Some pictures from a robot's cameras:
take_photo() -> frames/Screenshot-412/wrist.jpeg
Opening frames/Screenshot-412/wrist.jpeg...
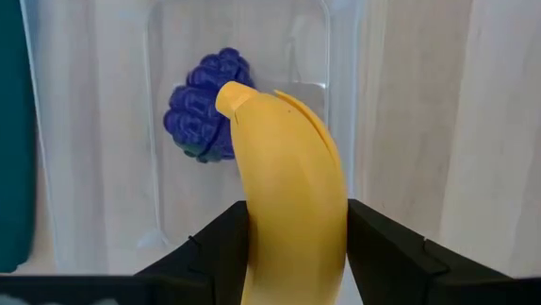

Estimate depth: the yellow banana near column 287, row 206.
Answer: 8.5 cm
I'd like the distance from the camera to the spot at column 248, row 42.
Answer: 19.3 cm
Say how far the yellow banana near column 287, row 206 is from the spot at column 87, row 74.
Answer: 19.1 cm
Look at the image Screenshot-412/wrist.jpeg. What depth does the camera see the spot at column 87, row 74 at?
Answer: 20.7 cm
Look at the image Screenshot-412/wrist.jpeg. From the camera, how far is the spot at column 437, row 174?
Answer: 19.4 cm
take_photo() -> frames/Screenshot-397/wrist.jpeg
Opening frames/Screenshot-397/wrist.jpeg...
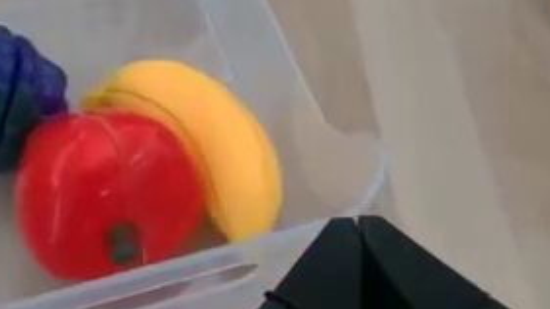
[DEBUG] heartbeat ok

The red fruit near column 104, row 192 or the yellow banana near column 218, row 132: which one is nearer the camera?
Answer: The red fruit
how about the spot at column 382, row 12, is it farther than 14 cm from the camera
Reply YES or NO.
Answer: YES
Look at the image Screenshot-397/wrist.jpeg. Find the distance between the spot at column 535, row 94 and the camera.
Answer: 30.4 cm
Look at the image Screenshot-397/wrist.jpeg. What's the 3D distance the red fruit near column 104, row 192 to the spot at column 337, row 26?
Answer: 16.6 cm
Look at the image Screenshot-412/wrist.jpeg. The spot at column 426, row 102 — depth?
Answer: 18.8 cm
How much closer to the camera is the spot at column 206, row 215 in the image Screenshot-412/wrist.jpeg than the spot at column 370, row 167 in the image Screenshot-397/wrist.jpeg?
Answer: 5.7 cm
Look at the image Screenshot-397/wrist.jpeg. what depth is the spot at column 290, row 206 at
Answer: 25.5 cm
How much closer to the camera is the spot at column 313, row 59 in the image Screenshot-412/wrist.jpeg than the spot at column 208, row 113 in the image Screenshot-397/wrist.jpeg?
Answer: 3.8 cm
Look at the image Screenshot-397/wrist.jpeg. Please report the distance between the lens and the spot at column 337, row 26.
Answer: 31.5 cm
